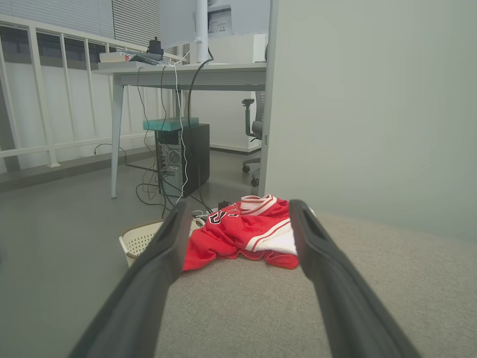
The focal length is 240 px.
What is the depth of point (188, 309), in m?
0.315
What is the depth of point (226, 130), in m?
3.189
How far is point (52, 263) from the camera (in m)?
0.932
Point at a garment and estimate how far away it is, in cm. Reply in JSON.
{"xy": [247, 229], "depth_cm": 43.6}
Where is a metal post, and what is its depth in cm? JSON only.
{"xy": [39, 86], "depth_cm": 168.3}
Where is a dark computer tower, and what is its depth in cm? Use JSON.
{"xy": [175, 154], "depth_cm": 155.8}
